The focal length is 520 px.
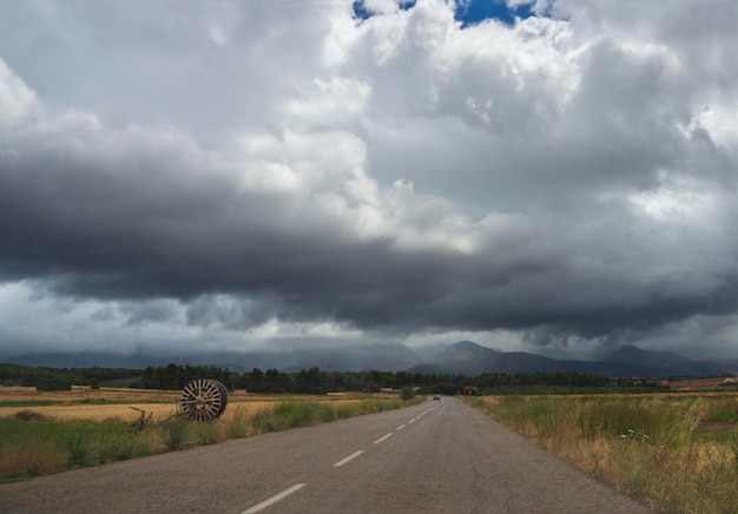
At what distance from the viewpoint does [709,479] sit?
8328 millimetres

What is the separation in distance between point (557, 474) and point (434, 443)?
777 cm

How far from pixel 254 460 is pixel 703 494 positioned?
957 centimetres

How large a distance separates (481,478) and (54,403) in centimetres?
7322

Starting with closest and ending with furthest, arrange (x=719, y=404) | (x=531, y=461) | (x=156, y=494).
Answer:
(x=156, y=494) < (x=531, y=461) < (x=719, y=404)

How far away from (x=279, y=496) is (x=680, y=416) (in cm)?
1209

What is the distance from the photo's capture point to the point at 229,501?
769 cm

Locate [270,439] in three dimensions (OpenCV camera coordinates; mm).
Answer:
(-3768, 6973, 20016)

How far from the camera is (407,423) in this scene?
3069 cm

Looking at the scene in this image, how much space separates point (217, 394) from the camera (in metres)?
26.9

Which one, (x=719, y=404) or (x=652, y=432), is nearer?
(x=652, y=432)

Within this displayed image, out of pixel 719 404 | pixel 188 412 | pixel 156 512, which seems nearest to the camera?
pixel 156 512

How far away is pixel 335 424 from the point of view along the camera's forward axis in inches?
1179

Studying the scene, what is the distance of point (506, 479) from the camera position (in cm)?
1009

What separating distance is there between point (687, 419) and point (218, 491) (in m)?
11.0

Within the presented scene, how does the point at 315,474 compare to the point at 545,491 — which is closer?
the point at 545,491

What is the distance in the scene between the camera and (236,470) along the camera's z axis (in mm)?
11023

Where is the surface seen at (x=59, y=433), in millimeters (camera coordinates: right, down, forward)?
(-12346, 7032, 20859)

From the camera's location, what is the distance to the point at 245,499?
25.8 ft

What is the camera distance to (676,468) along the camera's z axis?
9.71 meters

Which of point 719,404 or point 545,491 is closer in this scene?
point 545,491

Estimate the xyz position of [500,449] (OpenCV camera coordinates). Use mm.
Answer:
(4034, 5916, 16047)

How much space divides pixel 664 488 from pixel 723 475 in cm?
102
